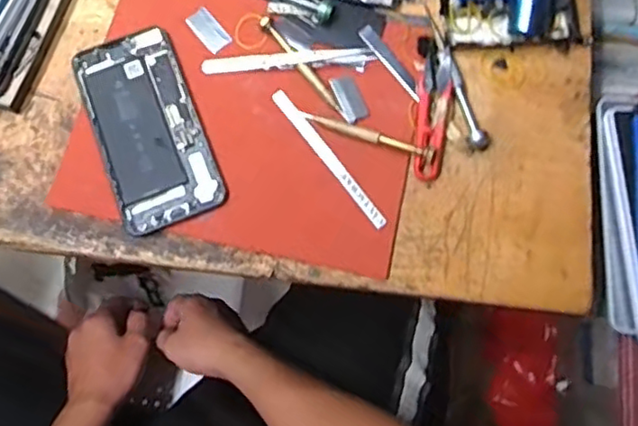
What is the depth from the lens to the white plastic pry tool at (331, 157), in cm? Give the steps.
Opposite edges: (276, 90), (385, 226)
Actual size across the view ≈ 13.1 cm
Size in pixels = √((385 − 276)² + (226 − 90)²) = 174 px
Focal length ≈ 640 px
Depth = focal length × actual size / size in pixels = 640 × 13.1 / 174 = 48.2 cm
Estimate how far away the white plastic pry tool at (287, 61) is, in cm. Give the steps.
Opposite edges: (201, 66), (374, 56)
Actual size across the view ≈ 13.7 cm
Size in pixels = √((374 − 201)² + (66 − 56)²) = 173 px
Depth = focal length × actual size / size in pixels = 640 × 13.7 / 173 = 50.7 cm
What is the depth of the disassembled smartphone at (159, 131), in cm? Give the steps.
Opposite edges: (111, 40), (180, 223)
Actual size across the view ≈ 14.9 cm
Size in pixels = √((180 − 111)² + (223 − 40)²) = 196 px
Depth = focal length × actual size / size in pixels = 640 × 14.9 / 196 = 48.7 cm
